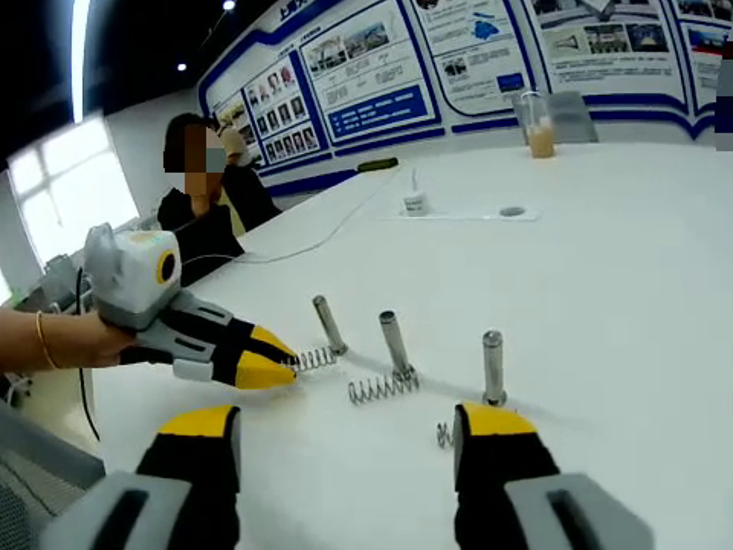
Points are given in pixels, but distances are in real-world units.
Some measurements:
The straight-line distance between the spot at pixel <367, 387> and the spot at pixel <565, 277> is 0.221 m.
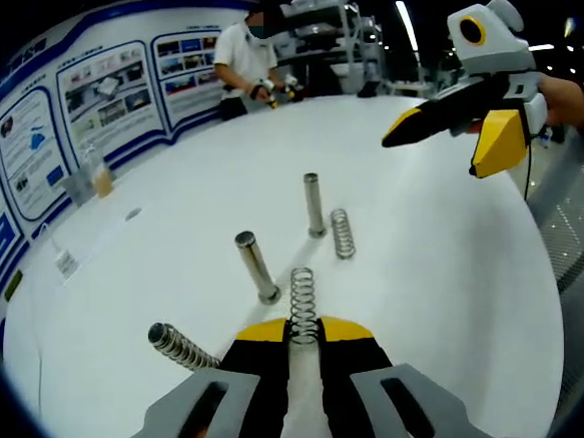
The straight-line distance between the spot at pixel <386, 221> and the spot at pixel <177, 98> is 2.367 m.
